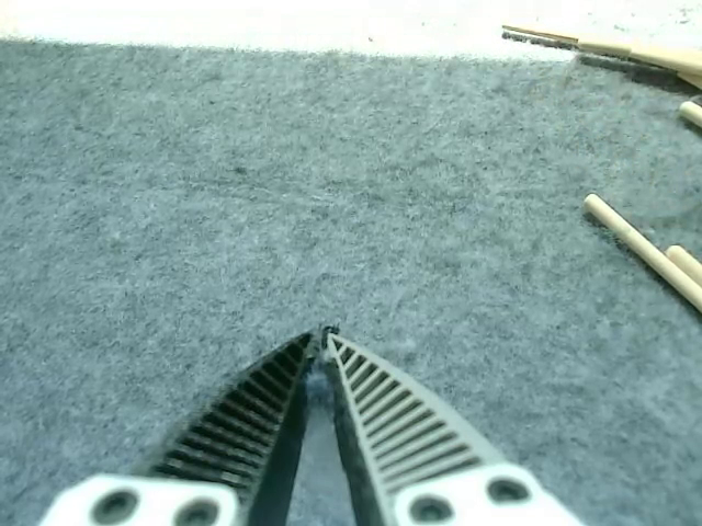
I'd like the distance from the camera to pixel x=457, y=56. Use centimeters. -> roughly 23.1cm
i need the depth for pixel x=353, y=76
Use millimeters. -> roughly 238mm
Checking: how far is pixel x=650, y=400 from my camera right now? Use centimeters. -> roughly 15.3cm
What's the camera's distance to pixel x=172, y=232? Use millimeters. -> roughly 217mm
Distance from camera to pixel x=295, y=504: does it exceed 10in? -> no
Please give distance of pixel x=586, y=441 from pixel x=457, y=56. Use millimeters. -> roughly 172mm
